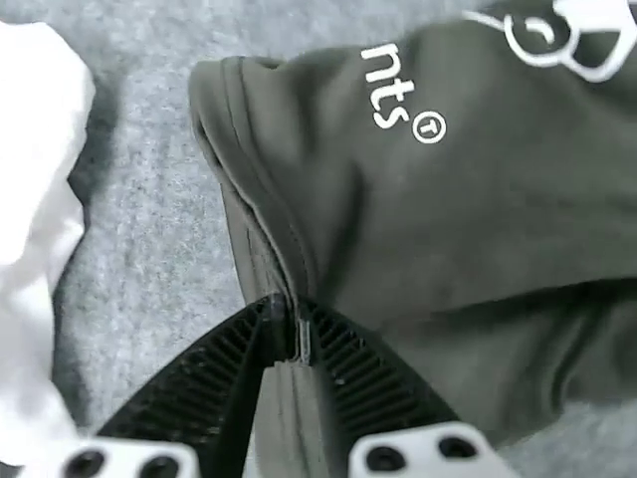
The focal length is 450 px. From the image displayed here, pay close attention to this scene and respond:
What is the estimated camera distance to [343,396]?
9.1 centimetres

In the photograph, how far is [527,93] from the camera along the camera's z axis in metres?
0.173

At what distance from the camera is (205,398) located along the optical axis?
0.295 ft

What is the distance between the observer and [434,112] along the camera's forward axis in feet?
0.562

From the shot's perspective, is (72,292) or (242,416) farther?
(72,292)

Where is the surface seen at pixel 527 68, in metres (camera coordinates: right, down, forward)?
(0.083, -0.063, 0.173)

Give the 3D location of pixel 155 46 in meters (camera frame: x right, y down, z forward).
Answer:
(-0.067, -0.082, 0.200)

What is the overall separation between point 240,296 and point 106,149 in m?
0.088

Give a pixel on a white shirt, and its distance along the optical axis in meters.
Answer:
(36, 200), 0.189 meters

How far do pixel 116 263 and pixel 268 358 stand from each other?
0.374 feet

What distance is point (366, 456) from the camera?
7.3 centimetres

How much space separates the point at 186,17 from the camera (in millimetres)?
199

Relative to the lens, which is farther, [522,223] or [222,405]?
[522,223]

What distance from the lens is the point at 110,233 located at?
20.3 cm

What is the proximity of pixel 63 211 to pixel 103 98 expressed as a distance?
2.08 inches

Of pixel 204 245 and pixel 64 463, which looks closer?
pixel 64 463

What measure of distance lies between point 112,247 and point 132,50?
87mm

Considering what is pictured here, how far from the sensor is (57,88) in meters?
0.191
